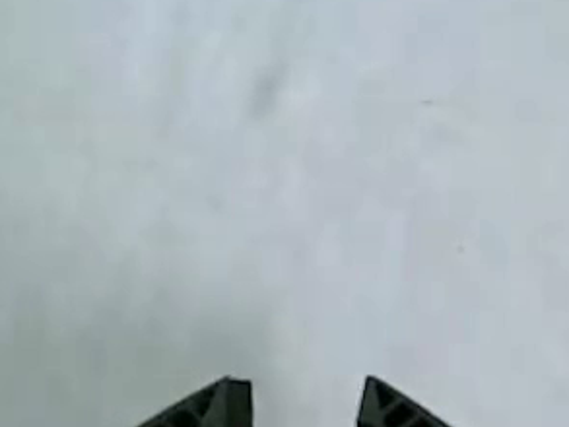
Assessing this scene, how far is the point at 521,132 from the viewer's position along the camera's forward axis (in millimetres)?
177

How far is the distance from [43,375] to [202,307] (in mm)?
32

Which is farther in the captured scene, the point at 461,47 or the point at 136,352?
the point at 461,47

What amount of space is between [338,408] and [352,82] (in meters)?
0.07

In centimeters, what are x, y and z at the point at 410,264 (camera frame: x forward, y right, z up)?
(16.6, 2.4, -1.0)

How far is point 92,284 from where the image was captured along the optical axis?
16.6 centimetres

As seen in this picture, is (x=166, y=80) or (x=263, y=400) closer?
(x=263, y=400)

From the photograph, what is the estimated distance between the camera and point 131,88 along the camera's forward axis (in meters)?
0.18

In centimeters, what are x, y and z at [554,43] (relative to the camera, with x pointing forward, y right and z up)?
(18.4, 5.6, 3.5)

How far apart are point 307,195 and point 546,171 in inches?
1.86

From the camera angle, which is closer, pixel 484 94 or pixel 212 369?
pixel 212 369

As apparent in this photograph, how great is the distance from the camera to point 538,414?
156 millimetres

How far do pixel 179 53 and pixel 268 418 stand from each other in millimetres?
78

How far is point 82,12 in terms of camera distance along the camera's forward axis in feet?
0.62

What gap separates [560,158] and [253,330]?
0.07 metres

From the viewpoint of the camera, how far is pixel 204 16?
188 millimetres

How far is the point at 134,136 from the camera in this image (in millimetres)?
178

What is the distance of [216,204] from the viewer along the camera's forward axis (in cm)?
17.2

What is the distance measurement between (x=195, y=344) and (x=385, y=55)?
0.235 ft

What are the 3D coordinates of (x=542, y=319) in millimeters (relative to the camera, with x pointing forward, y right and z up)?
(162, 48, -20)

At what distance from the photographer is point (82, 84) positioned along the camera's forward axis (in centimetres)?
18.2
